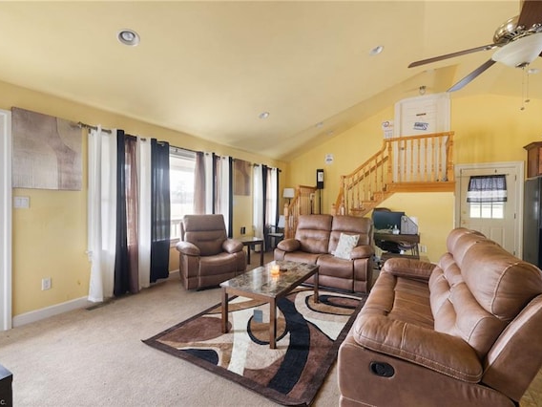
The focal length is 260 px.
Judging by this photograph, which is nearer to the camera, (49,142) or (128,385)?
(128,385)

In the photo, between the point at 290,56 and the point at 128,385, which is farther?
the point at 290,56

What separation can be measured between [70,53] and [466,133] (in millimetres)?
6504

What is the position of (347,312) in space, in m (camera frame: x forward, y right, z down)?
(2.82, 0.85, 1.20)

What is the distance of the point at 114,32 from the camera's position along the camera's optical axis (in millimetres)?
2257

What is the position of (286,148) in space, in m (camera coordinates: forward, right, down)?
(6.33, 0.39, -1.35)

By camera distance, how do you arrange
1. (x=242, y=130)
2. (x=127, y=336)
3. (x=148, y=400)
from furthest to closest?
(x=242, y=130)
(x=127, y=336)
(x=148, y=400)

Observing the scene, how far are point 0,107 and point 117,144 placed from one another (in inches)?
40.4

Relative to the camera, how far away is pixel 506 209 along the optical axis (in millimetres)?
4937

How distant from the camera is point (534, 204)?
4.27 m

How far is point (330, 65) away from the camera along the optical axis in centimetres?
338

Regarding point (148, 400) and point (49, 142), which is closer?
point (148, 400)

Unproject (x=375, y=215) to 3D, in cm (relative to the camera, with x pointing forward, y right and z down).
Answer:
(530, 217, 25)

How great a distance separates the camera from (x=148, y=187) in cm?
368

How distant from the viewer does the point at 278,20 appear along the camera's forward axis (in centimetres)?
247

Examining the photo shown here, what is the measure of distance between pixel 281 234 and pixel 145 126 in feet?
11.7

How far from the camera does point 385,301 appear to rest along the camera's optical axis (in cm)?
197

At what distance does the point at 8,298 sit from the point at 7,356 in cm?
68

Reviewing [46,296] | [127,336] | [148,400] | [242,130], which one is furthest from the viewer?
[242,130]

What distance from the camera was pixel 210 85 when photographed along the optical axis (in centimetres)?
325

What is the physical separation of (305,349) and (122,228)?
2.63 metres

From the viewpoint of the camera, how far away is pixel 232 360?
6.52 feet

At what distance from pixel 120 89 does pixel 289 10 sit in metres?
2.01
